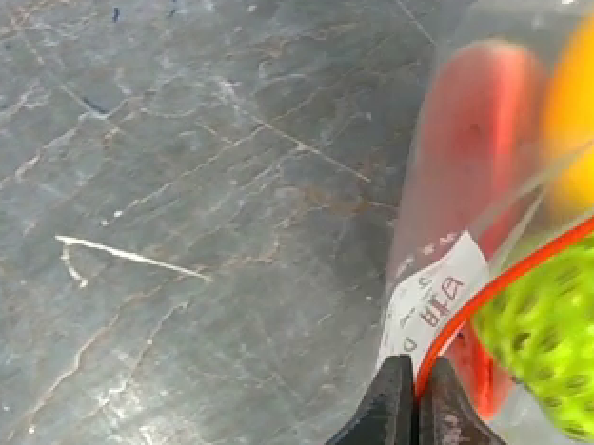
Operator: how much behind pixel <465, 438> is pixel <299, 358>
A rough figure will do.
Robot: Roughly 10 inches.
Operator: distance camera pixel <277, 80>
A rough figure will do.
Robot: Roughly 14 inches.
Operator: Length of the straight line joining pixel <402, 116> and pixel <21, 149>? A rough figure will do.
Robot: Roughly 7 inches.
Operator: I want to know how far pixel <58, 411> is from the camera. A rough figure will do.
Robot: Roughly 14 inches.
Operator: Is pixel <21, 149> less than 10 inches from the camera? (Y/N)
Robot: N.
